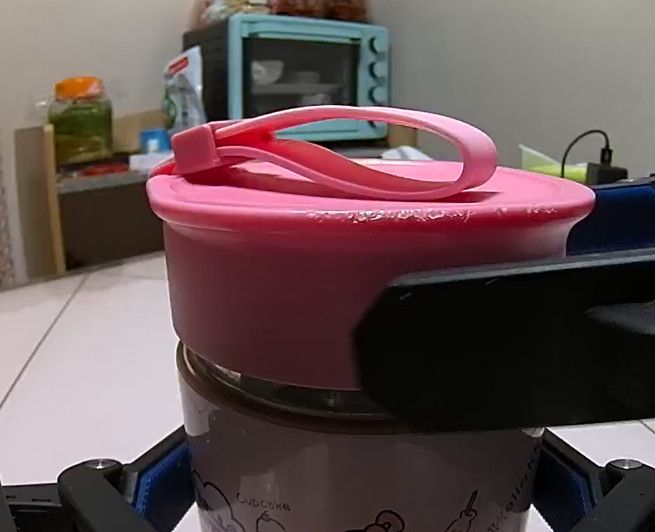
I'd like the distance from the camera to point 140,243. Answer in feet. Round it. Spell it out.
Four feet
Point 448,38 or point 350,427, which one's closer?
Point 350,427
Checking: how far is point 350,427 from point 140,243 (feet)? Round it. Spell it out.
Four feet
